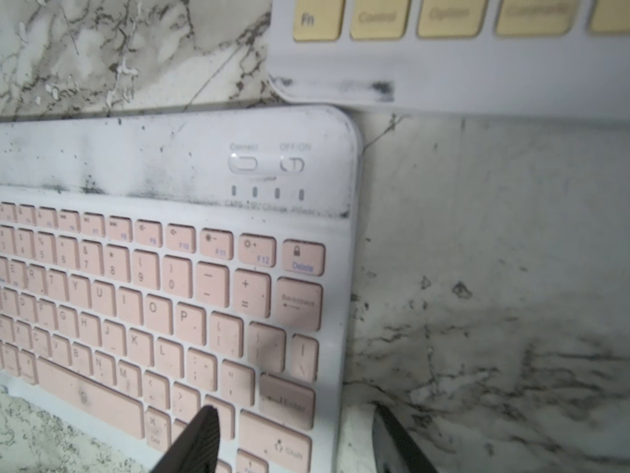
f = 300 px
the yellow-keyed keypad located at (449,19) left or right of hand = right
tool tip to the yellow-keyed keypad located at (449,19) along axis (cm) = 2.5
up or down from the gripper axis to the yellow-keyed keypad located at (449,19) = up
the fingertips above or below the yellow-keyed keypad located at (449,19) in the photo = below
